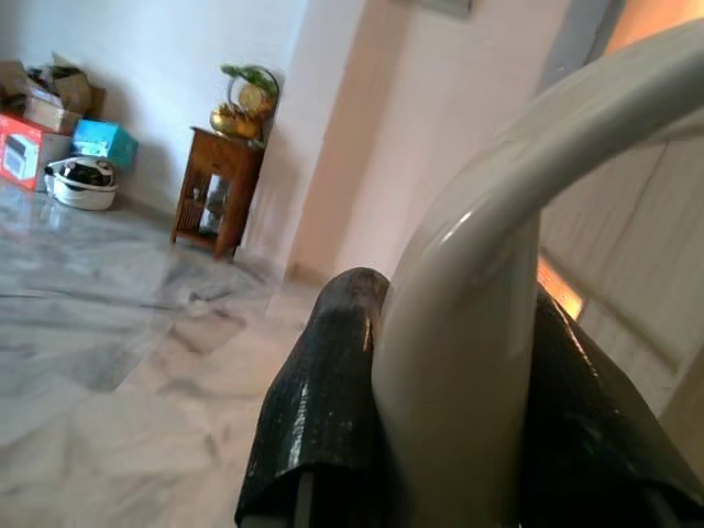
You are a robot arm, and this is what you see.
Depth of pixel 624,250 from the viewer (meters)? Leave out the unit.
Answer:
0.859
How far does the camera sit from pixel 154,503 (meters)? Leave out the unit.
Answer:
0.936
Using depth, how far is pixel 615,268 from pixel 55,455 (meters)? Leave out the unit.
Answer:
1.231
How far apart are pixel 75,503 and pixel 624,250 in real space, point to point (meters)? Leave out the unit.
Answer:
1.191
pixel 55,455 vs pixel 627,298, which is further away
Answer:
pixel 55,455
